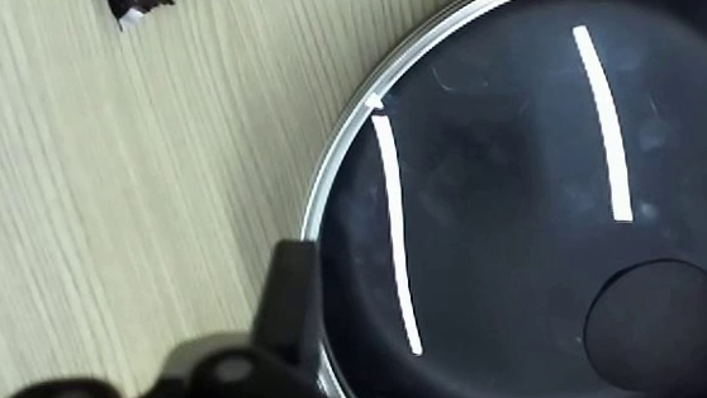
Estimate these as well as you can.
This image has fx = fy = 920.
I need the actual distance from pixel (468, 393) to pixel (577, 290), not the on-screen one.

7.8 centimetres

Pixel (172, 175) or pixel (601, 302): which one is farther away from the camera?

Pixel (172, 175)

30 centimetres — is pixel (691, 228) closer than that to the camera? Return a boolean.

False

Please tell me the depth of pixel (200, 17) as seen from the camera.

41.4 centimetres

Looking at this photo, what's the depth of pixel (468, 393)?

48.6 centimetres

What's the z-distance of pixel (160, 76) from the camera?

42.2 centimetres

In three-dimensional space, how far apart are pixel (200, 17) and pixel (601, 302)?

21.2 centimetres

